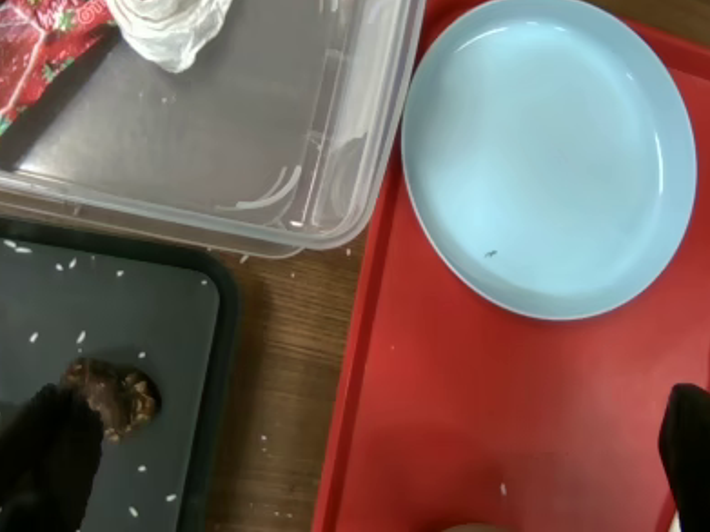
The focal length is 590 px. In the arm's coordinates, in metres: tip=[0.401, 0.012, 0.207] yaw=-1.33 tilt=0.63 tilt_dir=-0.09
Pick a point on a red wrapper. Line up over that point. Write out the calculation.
Red wrapper: pixel (42, 17)
Where the gripper would land: (278, 327)
Error right in the picture ≈ -0.115 m
Error up in the picture ≈ 0.145 m
Picture right, in the arm's axes = (cos(yaw), sin(yaw)) = (cos(-1.33), sin(-1.33)) = (0.238, -0.971)
Picture up, in the arm's axes = (-sin(yaw), cos(yaw)) = (0.971, 0.238)
Move = error right × picture right + error up × picture up = -0.115 × (0.238, -0.971) + 0.145 × (0.971, 0.238) = (0.113, 0.146) m
New position = tip + move = (0.401, 0.012) + (0.113, 0.146) = (0.514, 0.158) m
Distance to move = √(0.113² + 0.146²) = 0.185 m
Lined up before moving (within 0.02 m)? 0.185 ≥ 0.02, so no
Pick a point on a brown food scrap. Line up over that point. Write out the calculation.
Brown food scrap: pixel (118, 389)
Where the gripper would land: (278, 327)
Error right in the picture ≈ -0.072 m
Error up in the picture ≈ -0.026 m
Picture right, in the arm's axes = (cos(yaw), sin(yaw)) = (cos(-1.33), sin(-1.33)) = (0.238, -0.971)
Picture up, in the arm's axes = (-sin(yaw), cos(yaw)) = (0.971, 0.238)
Move = error right × picture right + error up × picture up = -0.072 × (0.238, -0.971) + (-0.026) × (0.971, 0.238) = (-0.042, 0.064) m
New position = tip + move = (0.401, 0.012) + (-0.042, 0.064) = (0.359, 0.076) m
Distance to move = √((-0.042)² + 0.064²) = 0.077 m
Lined up before moving (within 0.02 m)? 0.077 ≥ 0.02, so no
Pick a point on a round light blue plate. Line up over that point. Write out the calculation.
Round light blue plate: pixel (551, 169)
Where the gripper would land: (278, 327)
Error right in the picture ≈ 0.156 m
Error up in the picture ≈ 0.091 m
Picture right, in the arm's axes = (cos(yaw), sin(yaw)) = (cos(-1.33), sin(-1.33)) = (0.238, -0.971)
Picture up, in the arm's axes = (-sin(yaw), cos(yaw)) = (0.971, 0.238)
Move = error right × picture right + error up × picture up = 0.156 × (0.238, -0.971) + 0.091 × (0.971, 0.238) = (0.125, -0.130) m
New position = tip + move = (0.401, 0.012) + (0.125, -0.130) = (0.526, -0.118) m
Distance to move = √(0.125² + (-0.130)²) = 0.180 m
Lined up before moving (within 0.02 m)? 0.180 ≥ 0.02, so no
